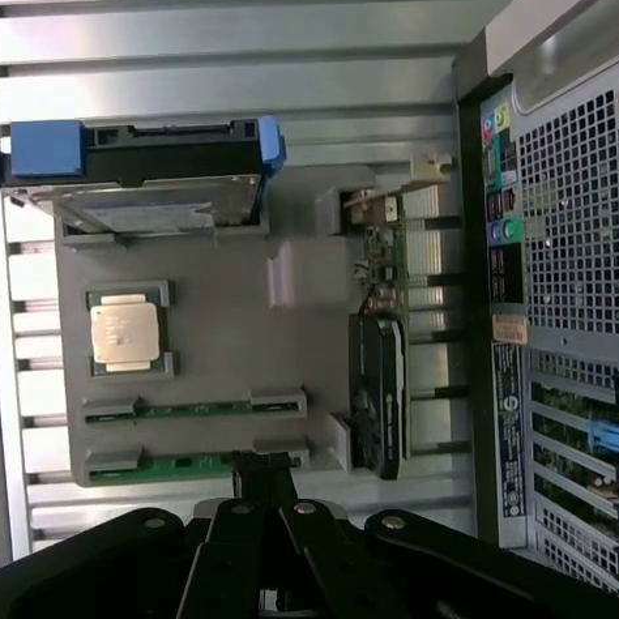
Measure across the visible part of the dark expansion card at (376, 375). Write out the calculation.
True size ~ 9.2 cm
Endpoints: (374, 313), (381, 478)
Size in pixels = sqrt((381 - 374)**2 + (478 - 313)**2) = 165 px
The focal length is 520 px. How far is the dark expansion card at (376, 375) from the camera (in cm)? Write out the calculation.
Depth = focal length * true size / size in pixels = 520 * 9.2 / 165 = 29.0 cm
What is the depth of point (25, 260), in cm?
35.0
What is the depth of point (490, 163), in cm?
32.6
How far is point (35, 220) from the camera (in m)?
0.349
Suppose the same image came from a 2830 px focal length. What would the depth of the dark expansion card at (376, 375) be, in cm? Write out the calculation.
Depth = focal length * true size / size in pixels = 2830 * 9.2 / 165 = 157.8 cm
